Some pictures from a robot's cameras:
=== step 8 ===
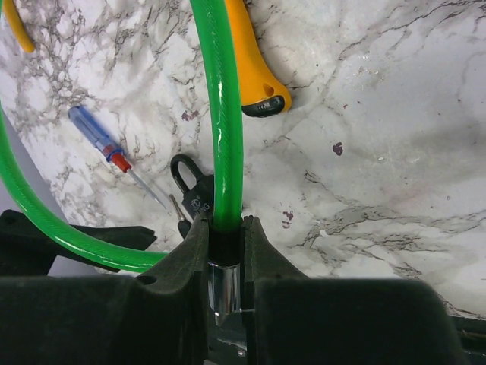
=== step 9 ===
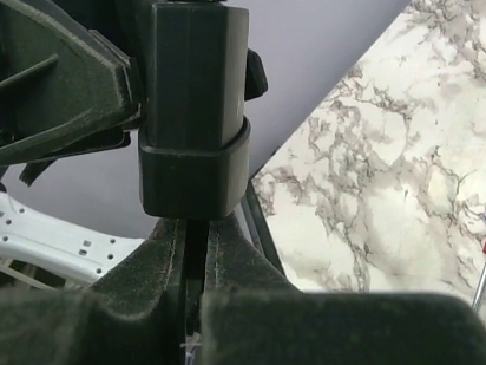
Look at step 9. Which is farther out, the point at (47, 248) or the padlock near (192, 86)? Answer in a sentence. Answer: My answer is the point at (47, 248).
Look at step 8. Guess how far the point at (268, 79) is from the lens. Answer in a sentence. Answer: I'd say 0.199 m.
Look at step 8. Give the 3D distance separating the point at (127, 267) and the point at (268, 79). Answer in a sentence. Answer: The distance is about 0.144 m.
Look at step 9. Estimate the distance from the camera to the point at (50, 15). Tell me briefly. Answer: 0.129 m from the camera.
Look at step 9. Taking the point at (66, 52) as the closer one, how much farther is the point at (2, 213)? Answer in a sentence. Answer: My estimate is 0.364 m.
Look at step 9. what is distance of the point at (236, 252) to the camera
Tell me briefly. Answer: 0.098 m or so.
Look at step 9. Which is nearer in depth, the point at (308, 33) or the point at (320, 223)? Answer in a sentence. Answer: The point at (320, 223) is closest.
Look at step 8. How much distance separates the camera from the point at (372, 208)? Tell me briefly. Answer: 0.213 m from the camera.
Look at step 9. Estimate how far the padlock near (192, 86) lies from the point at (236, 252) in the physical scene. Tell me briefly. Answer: Around 0.037 m.
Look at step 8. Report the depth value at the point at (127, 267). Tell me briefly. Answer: 0.158 m, roughly.
